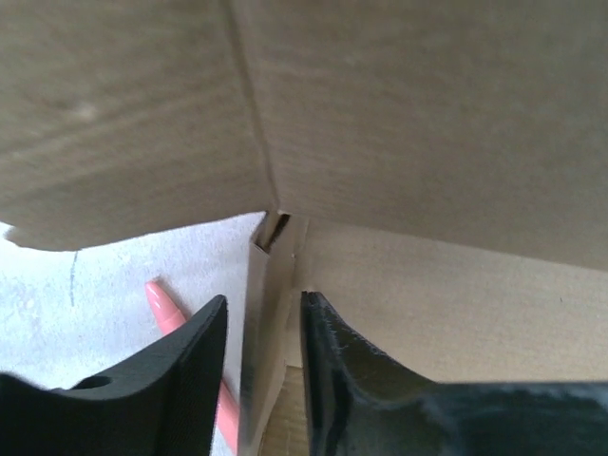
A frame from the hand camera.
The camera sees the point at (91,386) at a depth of 3 inches.
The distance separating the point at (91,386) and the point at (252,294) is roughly 2 inches.
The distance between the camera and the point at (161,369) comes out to 3 inches.
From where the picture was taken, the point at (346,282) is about 7 inches away.
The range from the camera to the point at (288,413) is 7 inches.
